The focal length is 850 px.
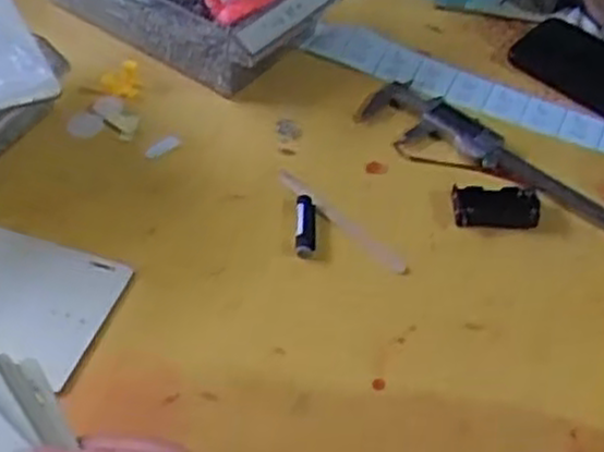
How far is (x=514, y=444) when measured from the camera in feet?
1.608

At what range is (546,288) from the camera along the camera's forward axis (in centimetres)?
56.6

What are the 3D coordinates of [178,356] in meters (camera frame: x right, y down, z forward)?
(-0.075, 0.079, 0.514)

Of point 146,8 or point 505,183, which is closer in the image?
point 505,183

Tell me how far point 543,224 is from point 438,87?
16.3 cm

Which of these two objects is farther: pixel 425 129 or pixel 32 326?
pixel 425 129

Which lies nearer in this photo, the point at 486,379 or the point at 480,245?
the point at 486,379

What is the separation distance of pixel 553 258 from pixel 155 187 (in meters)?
0.286

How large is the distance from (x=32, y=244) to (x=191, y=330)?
0.410 feet

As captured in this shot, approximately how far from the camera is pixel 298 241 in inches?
22.80

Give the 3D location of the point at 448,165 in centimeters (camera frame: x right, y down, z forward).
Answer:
(11.2, -4.7, 64.5)

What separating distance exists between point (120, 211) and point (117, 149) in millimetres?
71

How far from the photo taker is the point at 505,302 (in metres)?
0.557

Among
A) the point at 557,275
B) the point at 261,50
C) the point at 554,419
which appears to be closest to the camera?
the point at 554,419

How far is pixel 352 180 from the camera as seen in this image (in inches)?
24.82

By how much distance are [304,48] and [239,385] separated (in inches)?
13.34

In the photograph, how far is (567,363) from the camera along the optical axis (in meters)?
0.525

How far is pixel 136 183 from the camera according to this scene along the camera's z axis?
0.611m

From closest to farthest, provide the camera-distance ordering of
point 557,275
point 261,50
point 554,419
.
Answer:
point 554,419, point 557,275, point 261,50

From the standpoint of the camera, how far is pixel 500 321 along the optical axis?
0.547m

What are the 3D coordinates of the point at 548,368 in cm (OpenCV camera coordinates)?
(15.2, 8.8, 52.1)

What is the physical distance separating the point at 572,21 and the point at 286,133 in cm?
31.1

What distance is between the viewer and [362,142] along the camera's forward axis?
66.0 cm
